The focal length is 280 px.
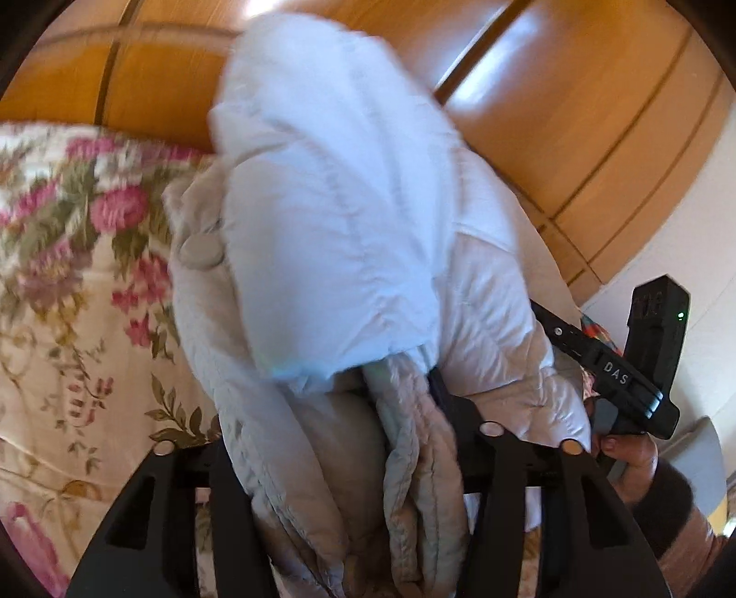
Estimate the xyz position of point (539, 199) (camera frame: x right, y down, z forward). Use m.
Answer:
(0.293, -0.186, 0.400)

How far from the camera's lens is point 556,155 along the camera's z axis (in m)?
0.330

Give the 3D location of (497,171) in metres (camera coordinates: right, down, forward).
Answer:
(0.185, -0.195, 0.345)

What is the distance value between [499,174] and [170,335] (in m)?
0.429

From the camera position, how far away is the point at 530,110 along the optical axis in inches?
10.49

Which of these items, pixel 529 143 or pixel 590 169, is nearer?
pixel 529 143

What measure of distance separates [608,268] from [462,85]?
2.595 feet

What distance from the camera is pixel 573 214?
0.444 m

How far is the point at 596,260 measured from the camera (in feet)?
1.983

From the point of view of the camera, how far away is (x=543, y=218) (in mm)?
441

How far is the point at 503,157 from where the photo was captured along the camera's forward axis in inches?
12.86

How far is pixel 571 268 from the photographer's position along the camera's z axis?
602 millimetres

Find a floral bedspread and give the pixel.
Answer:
[69,276]

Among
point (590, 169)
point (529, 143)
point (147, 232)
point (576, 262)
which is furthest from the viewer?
point (576, 262)

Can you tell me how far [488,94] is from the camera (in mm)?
249

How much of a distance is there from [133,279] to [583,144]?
598mm

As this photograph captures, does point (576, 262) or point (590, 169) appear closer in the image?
point (590, 169)

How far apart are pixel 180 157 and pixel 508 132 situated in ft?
1.315
